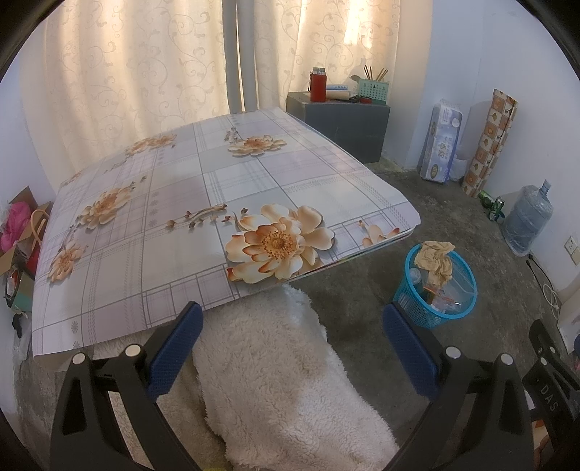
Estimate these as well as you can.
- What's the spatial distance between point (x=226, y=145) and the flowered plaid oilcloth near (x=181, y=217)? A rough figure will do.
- About 223 mm.
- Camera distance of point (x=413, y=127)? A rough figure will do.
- About 1069 mm.
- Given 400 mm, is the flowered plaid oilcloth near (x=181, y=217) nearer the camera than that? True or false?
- True.
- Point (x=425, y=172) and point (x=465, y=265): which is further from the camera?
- Point (x=425, y=172).
